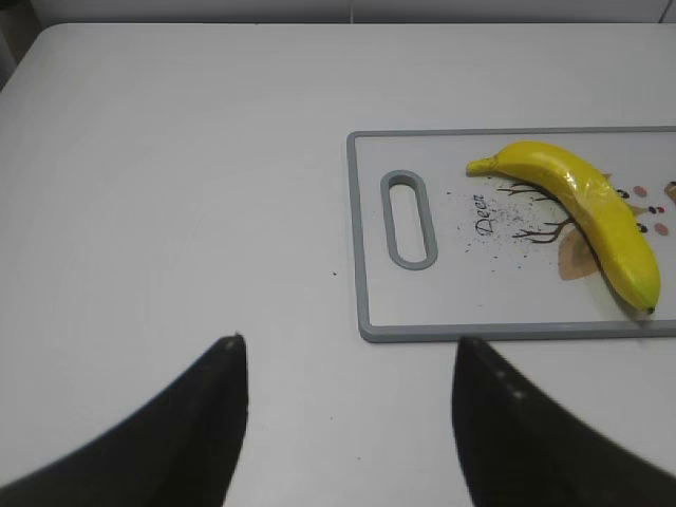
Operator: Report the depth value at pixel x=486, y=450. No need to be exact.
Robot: The camera is 10 centimeters from pixel x=486, y=450.
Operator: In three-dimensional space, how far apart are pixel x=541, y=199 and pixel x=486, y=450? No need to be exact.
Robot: Roughly 39 centimeters in a straight line.
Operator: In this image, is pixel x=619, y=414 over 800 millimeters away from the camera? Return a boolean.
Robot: false
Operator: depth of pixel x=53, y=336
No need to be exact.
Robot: It's about 37 centimeters away.
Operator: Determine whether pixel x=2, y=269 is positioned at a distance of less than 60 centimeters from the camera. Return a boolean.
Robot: true
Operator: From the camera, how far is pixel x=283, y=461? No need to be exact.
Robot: Somewhere near 32 centimeters.
